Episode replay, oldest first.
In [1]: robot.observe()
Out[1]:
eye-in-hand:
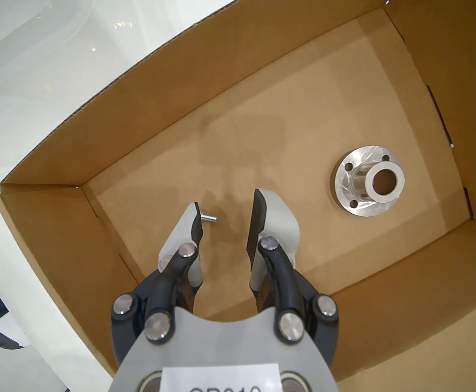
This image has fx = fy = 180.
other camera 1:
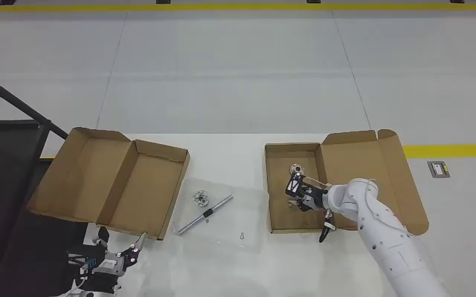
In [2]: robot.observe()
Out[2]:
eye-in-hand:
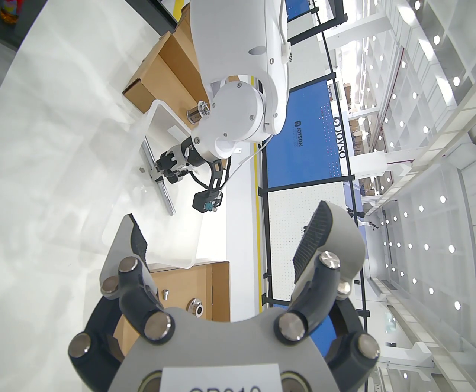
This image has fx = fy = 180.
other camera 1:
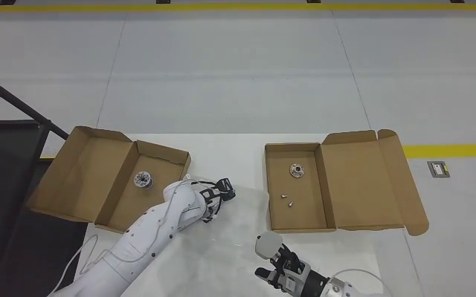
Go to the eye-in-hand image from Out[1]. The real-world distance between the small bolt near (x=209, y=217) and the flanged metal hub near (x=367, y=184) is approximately twelve centimetres.
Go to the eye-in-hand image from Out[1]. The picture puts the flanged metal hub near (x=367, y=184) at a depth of twelve centimetres.
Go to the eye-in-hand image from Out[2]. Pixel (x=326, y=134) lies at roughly one hundred eighty-nine centimetres from the camera.
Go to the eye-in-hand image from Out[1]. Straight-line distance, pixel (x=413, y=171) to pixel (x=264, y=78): fourteen centimetres.
